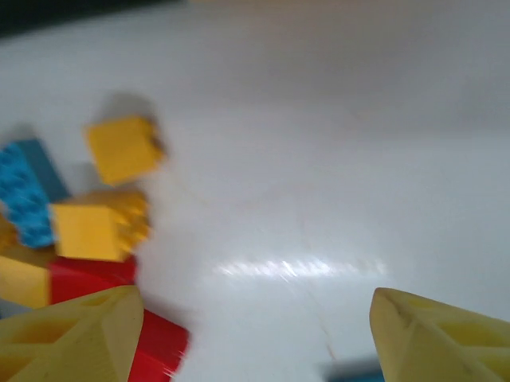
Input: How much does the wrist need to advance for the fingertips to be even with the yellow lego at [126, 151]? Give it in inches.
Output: 3.5in
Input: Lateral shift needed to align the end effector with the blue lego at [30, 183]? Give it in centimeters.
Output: Left 13.7cm
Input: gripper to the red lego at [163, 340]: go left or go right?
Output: Left
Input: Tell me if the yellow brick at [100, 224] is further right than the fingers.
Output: No
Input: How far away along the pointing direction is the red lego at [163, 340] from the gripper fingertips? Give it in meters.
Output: 0.066m
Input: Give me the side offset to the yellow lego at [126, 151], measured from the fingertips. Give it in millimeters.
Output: Left 70mm
